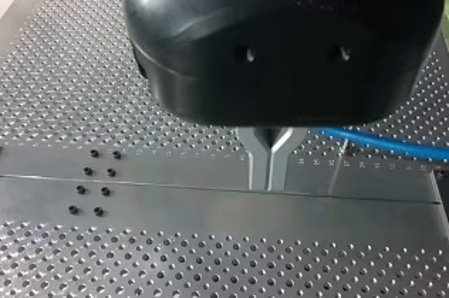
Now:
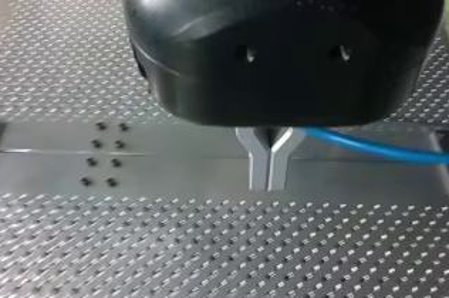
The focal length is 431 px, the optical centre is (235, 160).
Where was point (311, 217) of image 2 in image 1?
[300, 256]
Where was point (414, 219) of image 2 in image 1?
[406, 263]
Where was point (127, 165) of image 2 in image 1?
[117, 194]
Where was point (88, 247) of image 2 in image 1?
[69, 278]
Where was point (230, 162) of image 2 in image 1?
[221, 195]
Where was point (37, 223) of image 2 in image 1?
[20, 251]
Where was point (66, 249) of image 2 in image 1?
[46, 279]
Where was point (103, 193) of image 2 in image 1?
[89, 222]
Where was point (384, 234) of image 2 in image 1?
[375, 278]
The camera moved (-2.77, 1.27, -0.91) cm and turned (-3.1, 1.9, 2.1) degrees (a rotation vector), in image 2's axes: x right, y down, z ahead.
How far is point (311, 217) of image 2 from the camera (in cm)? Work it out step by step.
Match in image 1: (300, 256)
Lens distortion: small
Corrected for the turn = (300, 256) rotated by (3.1, -1.9, -2.1) degrees = (288, 229)
Shift in x = 288 - 311 = -23 px
Pixels from centre = 288 - 235 = 53 px
Depth = (focal length · move right - pixels from centre · move ahead) / shift = (431 · (-2.77) - 53 · (-0.91)) / (-23) = (-1193.87 - (-48.23)) / (-23) = -1145.64 / (-23) = 49.8 cm
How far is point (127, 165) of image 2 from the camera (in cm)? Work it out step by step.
Match in image 1: (117, 194)
Lens distortion: small
Corrected for the turn = (117, 194) rotated by (3.1, -1.9, -2.1) degrees = (103, 175)
Shift in x = 103 - 127 = -24 px
Pixels from centre = 103 - 235 = -132 px
Depth = (focal length · move right - pixels from centre · move ahead) / shift = (431 · (-2.77) - (-132) · (-0.91)) / (-24) = (-1193.87 - 120.12) / (-24) = -1313.99 / (-24) = 54.7 cm
